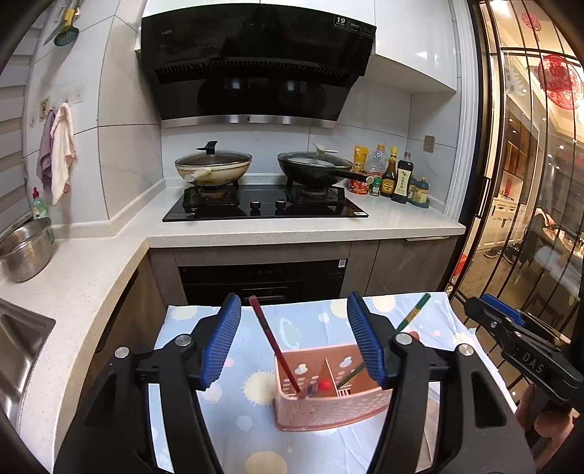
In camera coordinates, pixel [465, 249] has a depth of 904 millimetres.
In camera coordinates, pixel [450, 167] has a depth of 894 millimetres.
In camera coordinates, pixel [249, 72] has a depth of 740 millimetres.
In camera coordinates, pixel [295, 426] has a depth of 228 millimetres.
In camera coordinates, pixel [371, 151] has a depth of 1211 millimetres.
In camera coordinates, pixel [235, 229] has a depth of 664 millimetres.
